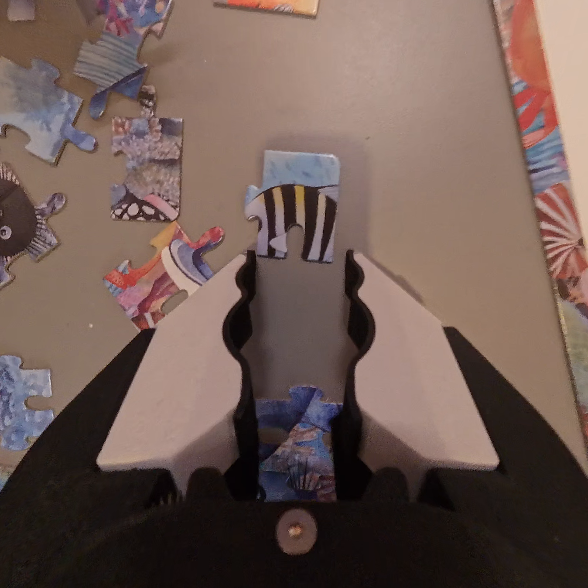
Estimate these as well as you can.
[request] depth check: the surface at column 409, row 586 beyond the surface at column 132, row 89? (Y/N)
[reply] N
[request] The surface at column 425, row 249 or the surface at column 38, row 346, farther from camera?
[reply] the surface at column 38, row 346
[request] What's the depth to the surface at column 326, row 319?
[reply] roughly 15.8 centimeters
